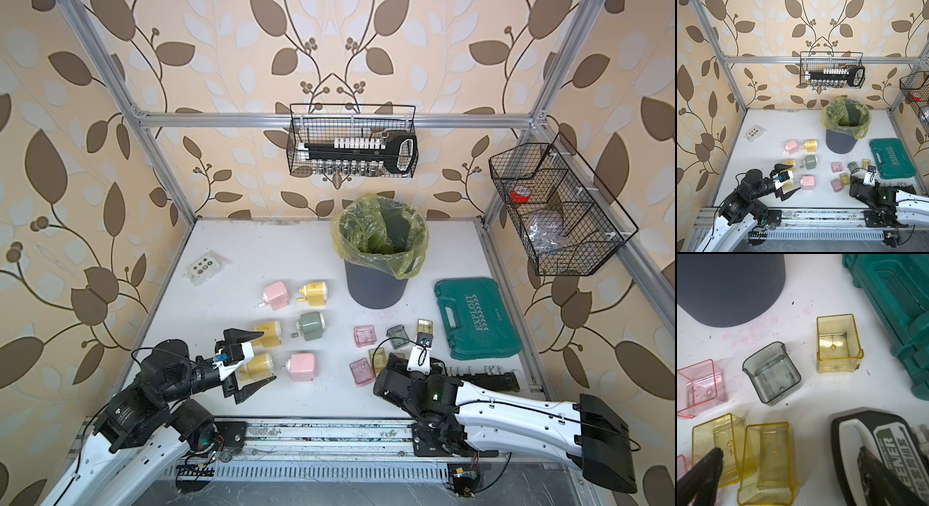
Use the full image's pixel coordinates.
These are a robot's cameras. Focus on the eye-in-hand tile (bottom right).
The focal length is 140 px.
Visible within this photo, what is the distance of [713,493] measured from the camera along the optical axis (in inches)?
3.22

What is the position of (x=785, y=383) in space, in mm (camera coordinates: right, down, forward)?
(-22, 4, 181)

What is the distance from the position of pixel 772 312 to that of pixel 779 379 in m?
0.114

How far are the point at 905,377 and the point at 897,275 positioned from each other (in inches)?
4.80

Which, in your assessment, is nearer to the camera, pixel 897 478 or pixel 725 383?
pixel 897 478

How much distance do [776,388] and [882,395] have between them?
0.124 meters

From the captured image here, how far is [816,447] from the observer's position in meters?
0.156

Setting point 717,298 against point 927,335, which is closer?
point 927,335

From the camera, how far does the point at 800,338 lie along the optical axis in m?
0.205

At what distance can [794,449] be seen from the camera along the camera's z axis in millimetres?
157

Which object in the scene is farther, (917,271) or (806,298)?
(806,298)

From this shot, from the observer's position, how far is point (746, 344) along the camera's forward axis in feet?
0.684

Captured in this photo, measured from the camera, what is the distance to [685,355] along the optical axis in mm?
209

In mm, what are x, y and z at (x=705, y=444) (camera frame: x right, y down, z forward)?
(-111, 68, 151)

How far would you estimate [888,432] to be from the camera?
5.73 inches

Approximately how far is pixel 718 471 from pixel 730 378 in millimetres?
127

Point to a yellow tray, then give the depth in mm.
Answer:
(768, 463), 151 mm

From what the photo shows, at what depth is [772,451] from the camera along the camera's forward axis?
155 mm
